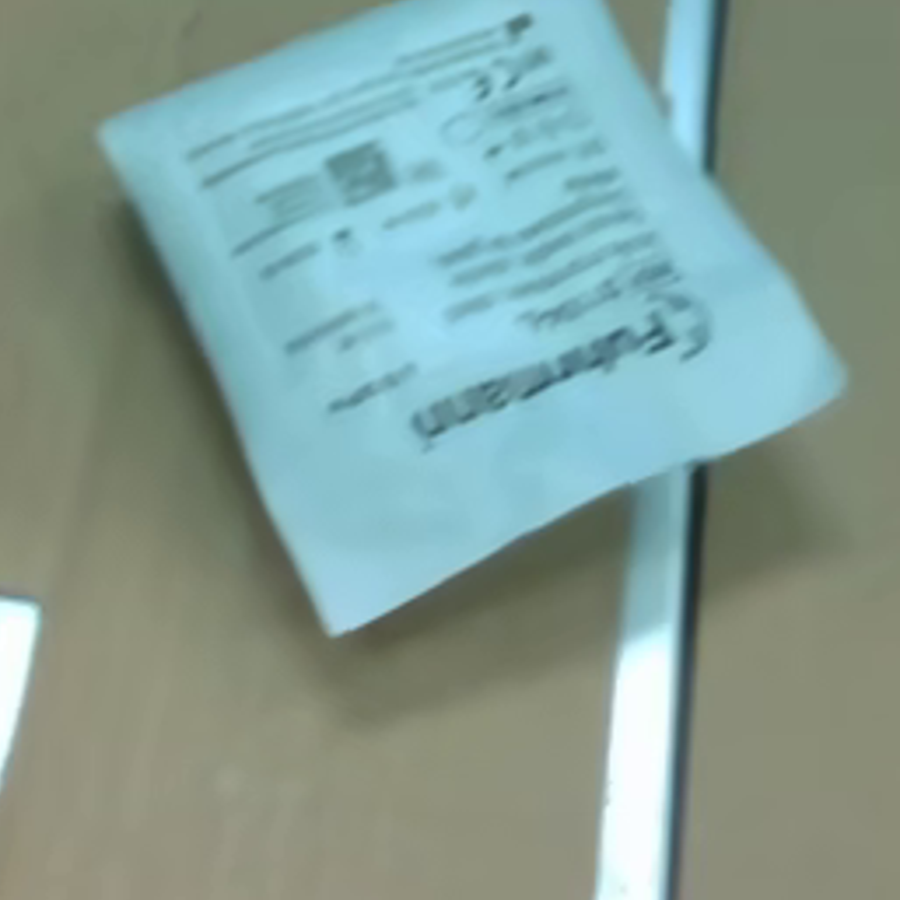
How broad is the cotton packet at 471,274? [m]
Roughly 0.070 metres.
How far is the cotton packet at 471,274 from me, looking through this camera? [m]
0.281 metres from the camera.
